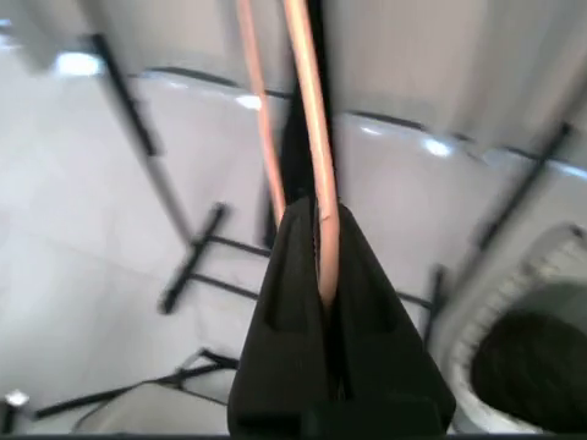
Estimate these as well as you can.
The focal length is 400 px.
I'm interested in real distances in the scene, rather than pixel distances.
| d(the point at x=184, y=180, the point at x=377, y=38) | 0.8 metres |
| farther item, the point at x=482, y=383 vs the point at x=184, y=180 | the point at x=184, y=180 |
| farther object (the point at x=380, y=45 | the point at x=583, y=55) | the point at x=380, y=45 |
| the point at x=547, y=109 camera depth | 1.2 metres |
| the point at x=377, y=38 camera depth | 1.3 metres |
| the point at x=575, y=196 observed depth | 1.3 metres |
